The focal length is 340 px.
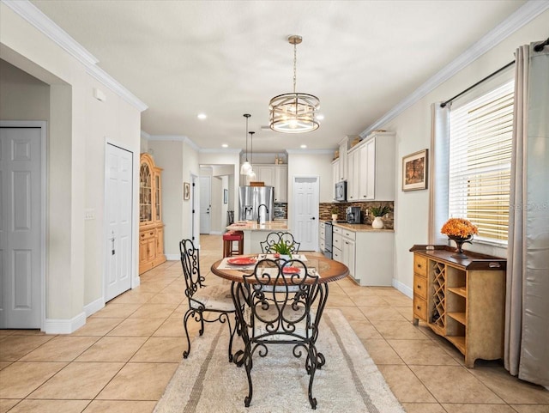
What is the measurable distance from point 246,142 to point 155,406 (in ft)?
20.4

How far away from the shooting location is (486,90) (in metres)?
2.99

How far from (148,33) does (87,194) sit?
1756 millimetres

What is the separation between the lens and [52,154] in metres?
3.14

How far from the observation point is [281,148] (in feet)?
27.4

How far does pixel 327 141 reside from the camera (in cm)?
744

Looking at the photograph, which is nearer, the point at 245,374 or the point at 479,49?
the point at 245,374

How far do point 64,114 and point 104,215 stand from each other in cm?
124

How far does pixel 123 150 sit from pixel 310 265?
307 centimetres

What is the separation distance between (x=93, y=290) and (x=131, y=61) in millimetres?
2513

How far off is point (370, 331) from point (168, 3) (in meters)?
3.33

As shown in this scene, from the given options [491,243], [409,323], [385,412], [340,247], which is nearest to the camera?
[385,412]

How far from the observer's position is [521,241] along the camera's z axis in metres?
2.31

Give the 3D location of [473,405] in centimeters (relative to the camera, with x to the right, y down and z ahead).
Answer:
(124, 124, 209)

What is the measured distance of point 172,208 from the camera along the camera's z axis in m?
7.05

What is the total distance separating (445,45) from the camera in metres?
3.06

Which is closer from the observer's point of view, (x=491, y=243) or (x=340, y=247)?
(x=491, y=243)

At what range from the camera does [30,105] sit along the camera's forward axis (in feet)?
10.4

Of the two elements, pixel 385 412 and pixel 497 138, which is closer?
pixel 385 412

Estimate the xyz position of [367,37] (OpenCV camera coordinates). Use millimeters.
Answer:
(809, -1470, 2916)

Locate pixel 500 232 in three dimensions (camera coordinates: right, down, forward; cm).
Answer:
(194, 22, 288)

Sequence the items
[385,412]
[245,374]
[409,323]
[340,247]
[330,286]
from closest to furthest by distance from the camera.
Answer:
[385,412]
[245,374]
[409,323]
[330,286]
[340,247]

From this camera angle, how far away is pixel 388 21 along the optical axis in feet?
8.73
